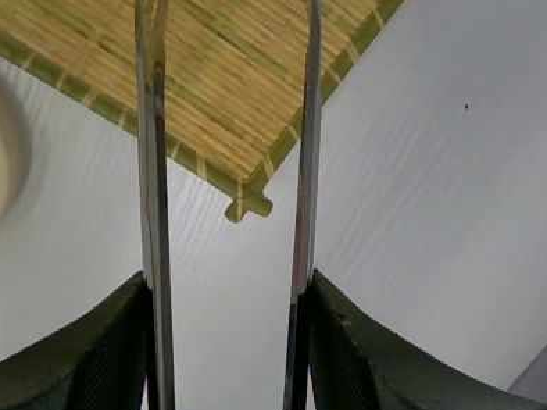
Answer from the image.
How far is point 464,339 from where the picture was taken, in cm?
36.4
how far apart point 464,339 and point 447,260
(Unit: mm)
68
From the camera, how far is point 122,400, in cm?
10.1
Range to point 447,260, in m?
0.331
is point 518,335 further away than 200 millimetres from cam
Yes.
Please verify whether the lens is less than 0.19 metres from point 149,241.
No.
